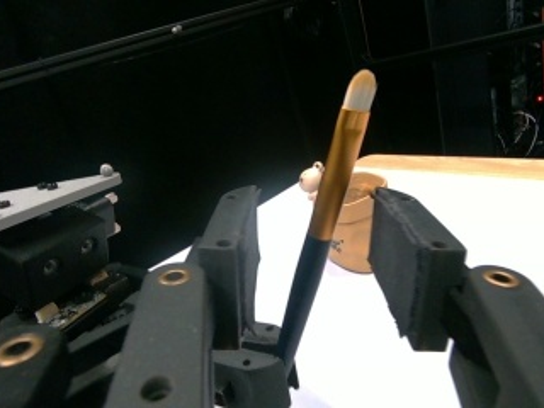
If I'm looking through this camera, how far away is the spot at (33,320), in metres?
0.165 m
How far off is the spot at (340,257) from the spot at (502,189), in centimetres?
20.5 cm
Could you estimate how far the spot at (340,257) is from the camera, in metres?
0.353 m
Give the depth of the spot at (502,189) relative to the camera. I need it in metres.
0.399 m
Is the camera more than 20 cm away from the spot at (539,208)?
yep
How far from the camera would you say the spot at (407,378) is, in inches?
9.1 in
